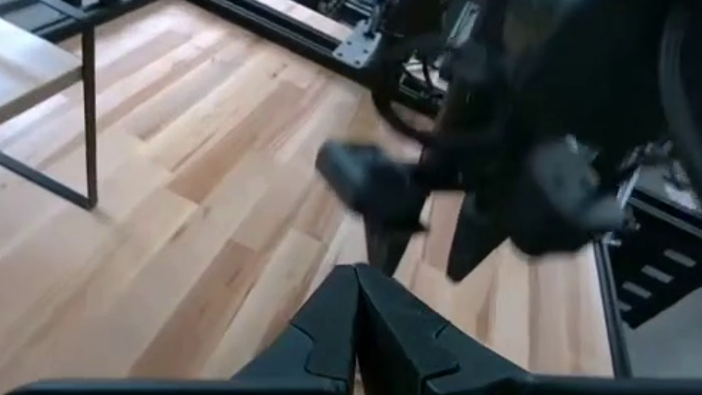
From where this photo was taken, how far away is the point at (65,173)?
409 mm.
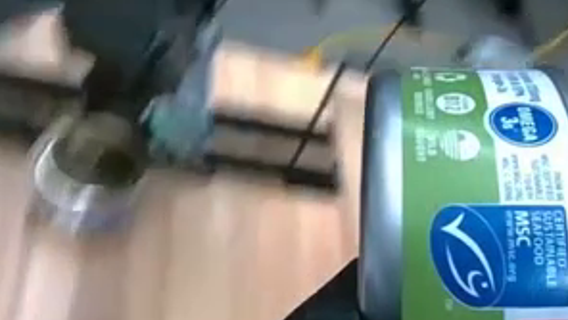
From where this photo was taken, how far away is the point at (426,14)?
2645 mm.
